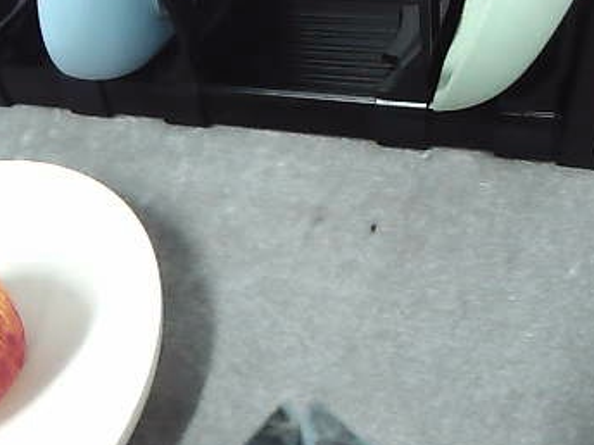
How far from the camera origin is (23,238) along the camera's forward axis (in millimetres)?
347

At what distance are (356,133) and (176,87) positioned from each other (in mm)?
87

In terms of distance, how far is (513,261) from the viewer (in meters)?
0.295

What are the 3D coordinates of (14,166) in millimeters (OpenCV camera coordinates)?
(-126, -25, 352)

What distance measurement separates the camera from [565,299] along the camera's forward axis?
280 mm

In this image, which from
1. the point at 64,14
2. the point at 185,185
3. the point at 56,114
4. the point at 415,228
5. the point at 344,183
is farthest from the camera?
the point at 56,114

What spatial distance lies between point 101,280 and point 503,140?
17.5 centimetres

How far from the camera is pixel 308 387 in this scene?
28.2 cm

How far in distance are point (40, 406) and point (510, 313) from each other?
0.598 feet

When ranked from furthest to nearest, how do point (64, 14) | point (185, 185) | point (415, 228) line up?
point (185, 185), point (415, 228), point (64, 14)

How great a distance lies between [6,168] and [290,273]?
5.53 inches

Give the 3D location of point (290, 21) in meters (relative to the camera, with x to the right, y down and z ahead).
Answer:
(-0.003, -0.103, 0.409)

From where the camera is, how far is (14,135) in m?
0.409

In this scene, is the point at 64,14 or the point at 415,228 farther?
the point at 415,228

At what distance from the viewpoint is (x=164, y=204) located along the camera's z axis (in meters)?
0.356

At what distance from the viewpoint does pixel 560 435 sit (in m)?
0.250

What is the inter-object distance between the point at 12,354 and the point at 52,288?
48mm

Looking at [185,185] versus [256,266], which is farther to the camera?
[185,185]

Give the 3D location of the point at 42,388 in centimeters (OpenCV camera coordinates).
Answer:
(-10.0, 6.6, 30.4)

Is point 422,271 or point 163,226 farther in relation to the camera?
point 163,226

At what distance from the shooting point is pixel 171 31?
1.177 ft

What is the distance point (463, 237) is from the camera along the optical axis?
307 mm
